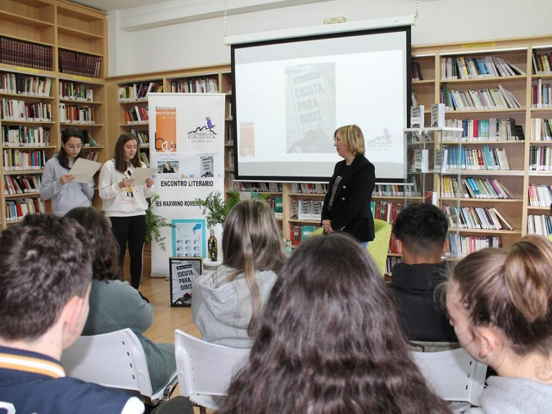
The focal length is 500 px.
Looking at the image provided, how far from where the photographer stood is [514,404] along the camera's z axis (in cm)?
97

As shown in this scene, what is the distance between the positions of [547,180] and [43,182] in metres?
4.95

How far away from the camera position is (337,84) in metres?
5.39

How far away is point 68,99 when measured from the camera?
6510 millimetres

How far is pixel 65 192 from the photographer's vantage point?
459cm

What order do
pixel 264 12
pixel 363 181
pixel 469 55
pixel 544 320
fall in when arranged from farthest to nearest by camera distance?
pixel 264 12, pixel 469 55, pixel 363 181, pixel 544 320

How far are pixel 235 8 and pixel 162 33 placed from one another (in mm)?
1328

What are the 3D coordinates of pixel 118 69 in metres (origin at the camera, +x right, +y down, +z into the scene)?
(-2.27, -1.98, 7.17)

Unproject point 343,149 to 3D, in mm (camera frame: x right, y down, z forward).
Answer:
(526, -450, 3915)

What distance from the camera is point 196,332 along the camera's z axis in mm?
3905

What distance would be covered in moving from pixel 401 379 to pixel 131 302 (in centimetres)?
143

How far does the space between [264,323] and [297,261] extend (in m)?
0.12

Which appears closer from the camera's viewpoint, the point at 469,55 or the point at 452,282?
the point at 452,282

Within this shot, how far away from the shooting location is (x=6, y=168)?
581 centimetres

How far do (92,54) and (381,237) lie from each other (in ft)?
16.2

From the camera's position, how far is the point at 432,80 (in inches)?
205

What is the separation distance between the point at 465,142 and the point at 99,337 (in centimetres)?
445

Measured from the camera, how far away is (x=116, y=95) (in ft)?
23.0

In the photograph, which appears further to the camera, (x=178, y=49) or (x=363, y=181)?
(x=178, y=49)

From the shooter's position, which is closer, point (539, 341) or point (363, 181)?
point (539, 341)

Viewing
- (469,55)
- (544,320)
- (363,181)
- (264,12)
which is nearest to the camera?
(544,320)

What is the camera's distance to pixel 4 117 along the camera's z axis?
5.77 m

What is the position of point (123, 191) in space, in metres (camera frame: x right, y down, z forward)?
(-1.46, -0.15, 4.75)
